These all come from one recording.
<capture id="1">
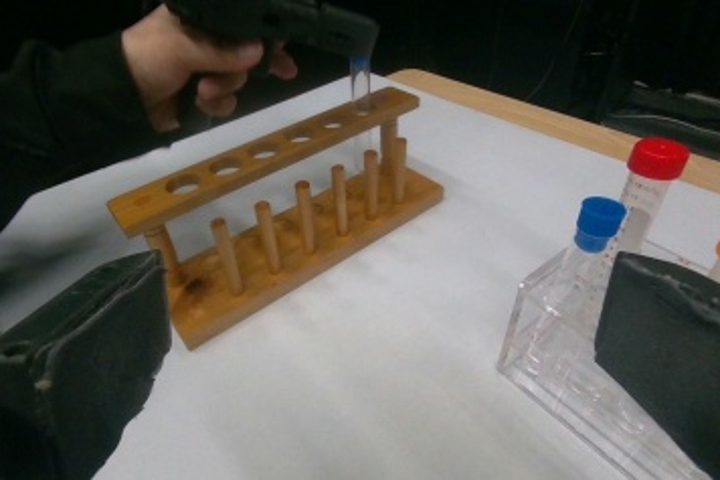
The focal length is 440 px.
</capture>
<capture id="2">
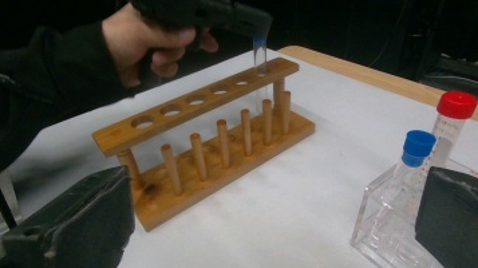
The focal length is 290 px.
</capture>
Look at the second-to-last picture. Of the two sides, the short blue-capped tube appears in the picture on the right.
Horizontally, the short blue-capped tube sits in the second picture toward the right.
